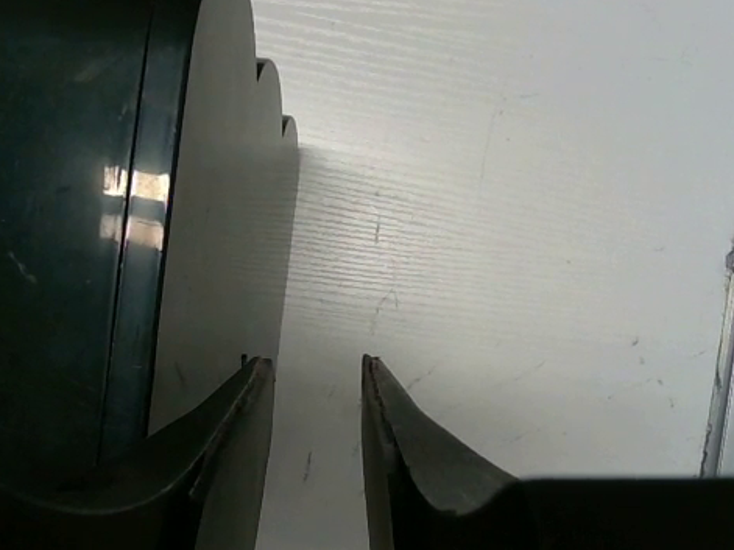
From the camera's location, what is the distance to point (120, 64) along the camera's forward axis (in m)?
0.108

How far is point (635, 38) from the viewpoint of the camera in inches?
12.08

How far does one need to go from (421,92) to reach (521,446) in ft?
0.585

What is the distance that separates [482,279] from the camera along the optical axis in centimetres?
29.8

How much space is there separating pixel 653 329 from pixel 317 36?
0.713ft

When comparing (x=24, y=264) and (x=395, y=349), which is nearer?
(x=24, y=264)

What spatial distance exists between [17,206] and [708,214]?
30.2 cm

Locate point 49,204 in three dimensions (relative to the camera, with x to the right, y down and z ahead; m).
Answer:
(-0.056, -0.012, 0.106)

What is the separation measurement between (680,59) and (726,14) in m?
0.032

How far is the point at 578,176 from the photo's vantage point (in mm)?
302

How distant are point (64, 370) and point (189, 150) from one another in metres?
0.046

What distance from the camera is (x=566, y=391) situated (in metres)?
0.297

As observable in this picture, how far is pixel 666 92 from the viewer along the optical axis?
1.004 feet

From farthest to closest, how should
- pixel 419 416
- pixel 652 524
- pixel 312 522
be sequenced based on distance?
pixel 312 522 → pixel 419 416 → pixel 652 524

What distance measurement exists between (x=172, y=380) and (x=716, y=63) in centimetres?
30.9

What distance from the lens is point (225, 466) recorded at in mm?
92

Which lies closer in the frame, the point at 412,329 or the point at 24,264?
the point at 24,264

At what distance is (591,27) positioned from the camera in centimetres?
30.6

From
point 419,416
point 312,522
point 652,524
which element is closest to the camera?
point 652,524

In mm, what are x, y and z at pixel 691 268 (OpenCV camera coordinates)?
(157, -3, 302)

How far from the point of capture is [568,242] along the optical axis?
300mm

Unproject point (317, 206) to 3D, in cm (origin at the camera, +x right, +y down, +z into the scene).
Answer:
(-2.4, -3.3, 29.8)

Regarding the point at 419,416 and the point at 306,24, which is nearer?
the point at 419,416
